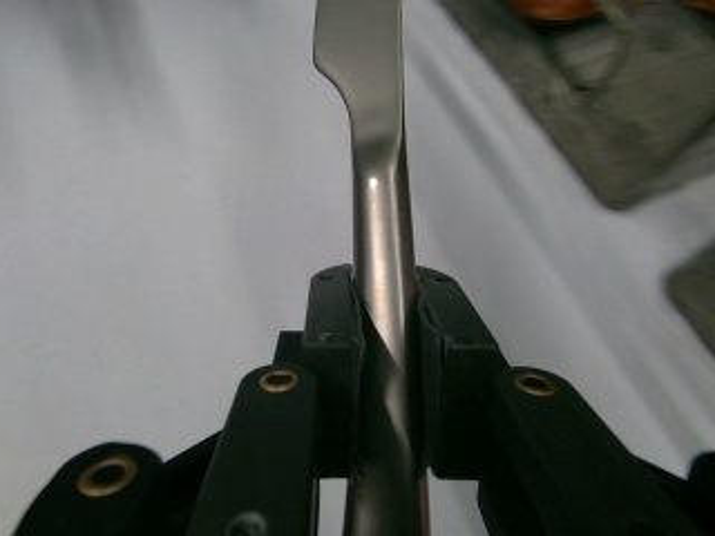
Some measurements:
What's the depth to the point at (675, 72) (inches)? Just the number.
5.8
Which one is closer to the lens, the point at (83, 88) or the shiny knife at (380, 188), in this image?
shiny knife at (380, 188)
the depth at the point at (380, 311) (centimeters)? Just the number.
9.3
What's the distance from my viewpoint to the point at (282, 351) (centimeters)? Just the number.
8.6
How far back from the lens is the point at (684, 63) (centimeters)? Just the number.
14.3
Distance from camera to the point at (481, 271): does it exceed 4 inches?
Yes
